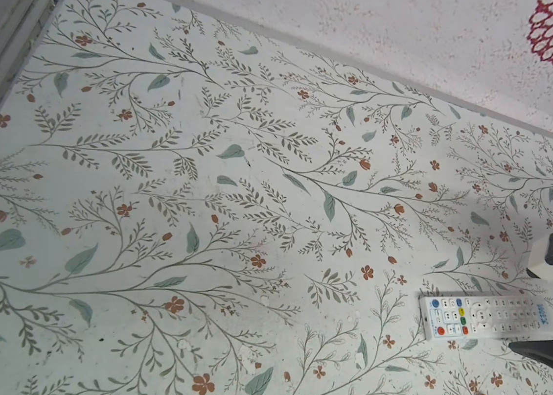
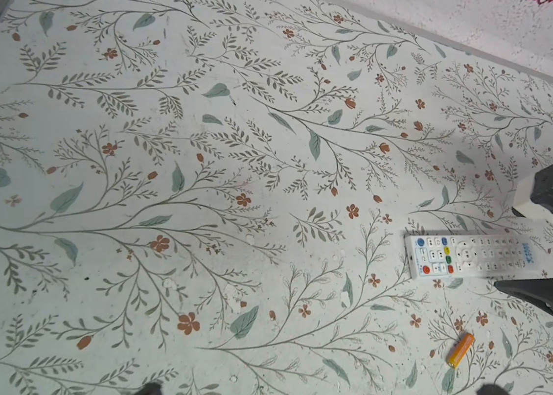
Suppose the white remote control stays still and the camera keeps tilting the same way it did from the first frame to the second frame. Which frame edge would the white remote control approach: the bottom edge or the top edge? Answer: the top edge
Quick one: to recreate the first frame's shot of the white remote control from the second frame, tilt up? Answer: yes
